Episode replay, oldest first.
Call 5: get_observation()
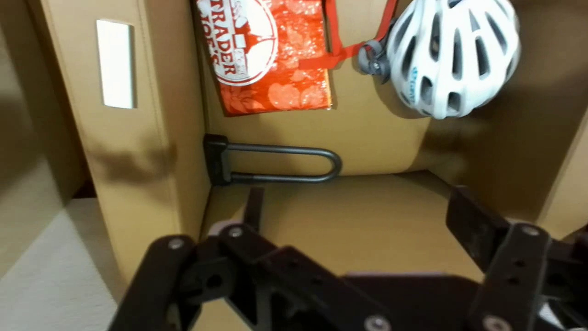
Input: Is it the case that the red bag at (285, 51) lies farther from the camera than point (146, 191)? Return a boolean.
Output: true
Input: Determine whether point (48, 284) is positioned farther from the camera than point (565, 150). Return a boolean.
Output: true
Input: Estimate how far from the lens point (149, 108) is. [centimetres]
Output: 39.5 cm
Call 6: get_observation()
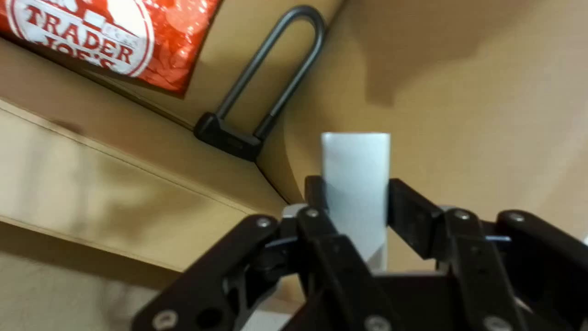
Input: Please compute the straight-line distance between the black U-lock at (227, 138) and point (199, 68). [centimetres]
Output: 12.3 cm
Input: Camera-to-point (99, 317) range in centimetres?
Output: 79.7 cm
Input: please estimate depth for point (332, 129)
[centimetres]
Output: 48.1 cm
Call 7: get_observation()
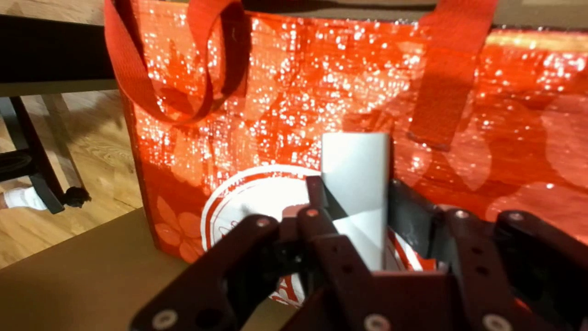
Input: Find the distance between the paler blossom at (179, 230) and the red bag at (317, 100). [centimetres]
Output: 16.1 cm
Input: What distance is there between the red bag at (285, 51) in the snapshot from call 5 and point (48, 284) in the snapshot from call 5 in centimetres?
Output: 79.7 cm
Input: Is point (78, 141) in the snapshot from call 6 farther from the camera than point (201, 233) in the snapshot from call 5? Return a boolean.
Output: false
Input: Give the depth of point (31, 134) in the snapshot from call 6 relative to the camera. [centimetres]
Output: 27.8 cm
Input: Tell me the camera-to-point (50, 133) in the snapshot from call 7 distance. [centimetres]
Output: 112.9 cm
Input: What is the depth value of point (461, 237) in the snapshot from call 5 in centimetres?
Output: 15.0 cm
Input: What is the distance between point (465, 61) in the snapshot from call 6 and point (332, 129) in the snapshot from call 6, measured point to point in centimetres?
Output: 18.4 cm
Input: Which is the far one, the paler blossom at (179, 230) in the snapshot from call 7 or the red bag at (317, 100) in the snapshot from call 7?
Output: the paler blossom
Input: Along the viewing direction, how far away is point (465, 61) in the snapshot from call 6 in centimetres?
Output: 38.4 cm
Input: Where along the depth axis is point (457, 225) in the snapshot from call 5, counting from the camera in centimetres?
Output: 15.4 cm
